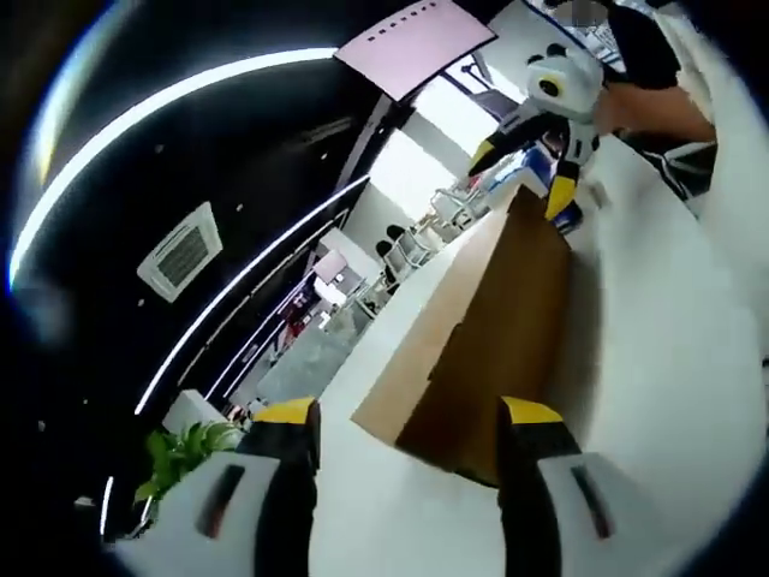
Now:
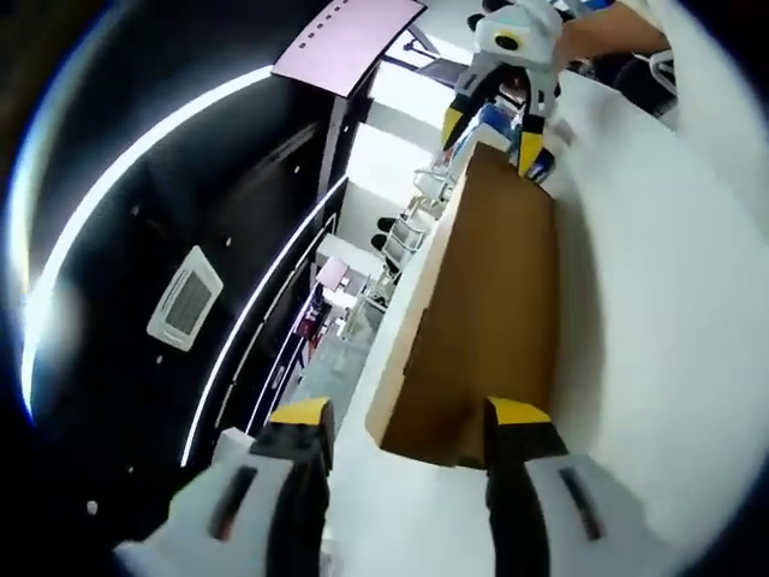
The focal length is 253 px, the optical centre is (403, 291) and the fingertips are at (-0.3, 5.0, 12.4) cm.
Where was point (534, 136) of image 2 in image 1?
[565, 181]
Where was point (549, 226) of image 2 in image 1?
[565, 274]
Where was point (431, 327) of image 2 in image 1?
[459, 342]
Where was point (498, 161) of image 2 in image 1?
[535, 209]
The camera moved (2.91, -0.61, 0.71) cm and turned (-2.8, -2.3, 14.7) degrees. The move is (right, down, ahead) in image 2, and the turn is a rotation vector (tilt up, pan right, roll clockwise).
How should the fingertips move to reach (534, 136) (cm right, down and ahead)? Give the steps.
In image 1: (565, 181)
Lens distortion: too large to triangulate
Depth ≈ 18.7 cm
Right of the camera ≈ 12.7 cm
Down from the camera ≈ -15.1 cm
Offset = (right, down, depth) - fingertips = (12.7, -15.1, 18.7) - (-0.3, 5.0, 12.4) = (13.0, -20.1, 6.3) cm
Is that point where the fingertips would close? no
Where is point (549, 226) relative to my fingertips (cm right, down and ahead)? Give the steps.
In image 1: (565, 274)
Lens distortion: too large to triangulate
Depth ≈ 22.5 cm
Right of the camera ≈ 15.2 cm
Down from the camera ≈ -6.8 cm
Offset = (right, down, depth) - fingertips = (15.2, -6.8, 22.5) - (-0.3, 5.0, 12.4) = (15.5, -11.8, 10.1) cm
Is that point where the fingertips would close? no
